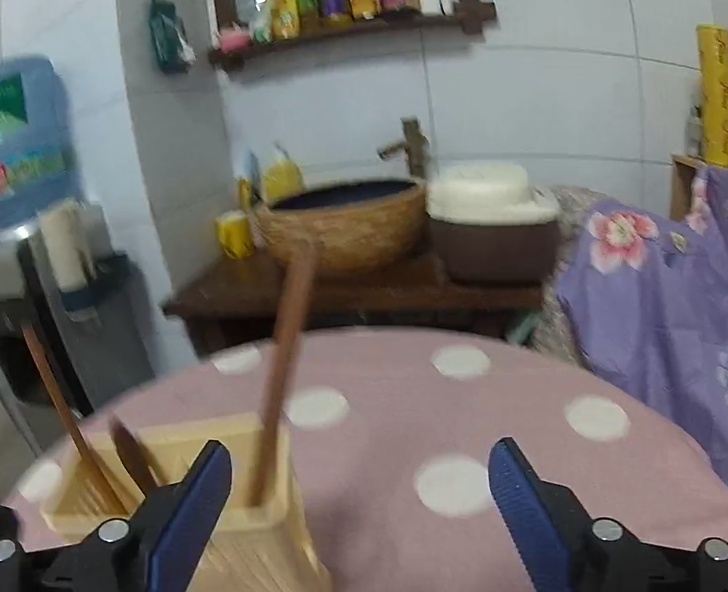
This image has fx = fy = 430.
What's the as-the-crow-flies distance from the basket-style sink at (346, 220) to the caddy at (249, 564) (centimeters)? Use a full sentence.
The distance separating the basket-style sink at (346, 220) and the caddy at (249, 564) is roughly 63.7 centimetres.
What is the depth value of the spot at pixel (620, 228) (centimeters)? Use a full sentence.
The spot at pixel (620, 228) has a depth from the camera of 63.3 centimetres.
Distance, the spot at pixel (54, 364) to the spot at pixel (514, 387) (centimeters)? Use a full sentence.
The 3D distance between the spot at pixel (54, 364) and the spot at pixel (514, 387) comes to 90.1 centimetres.
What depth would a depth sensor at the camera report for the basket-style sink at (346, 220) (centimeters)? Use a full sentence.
Seen from the camera, the basket-style sink at (346, 220) lies at a depth of 75.1 centimetres.
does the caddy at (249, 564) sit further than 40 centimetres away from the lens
No.
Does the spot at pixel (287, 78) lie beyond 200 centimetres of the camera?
No.
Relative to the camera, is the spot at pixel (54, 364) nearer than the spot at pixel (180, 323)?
Yes.
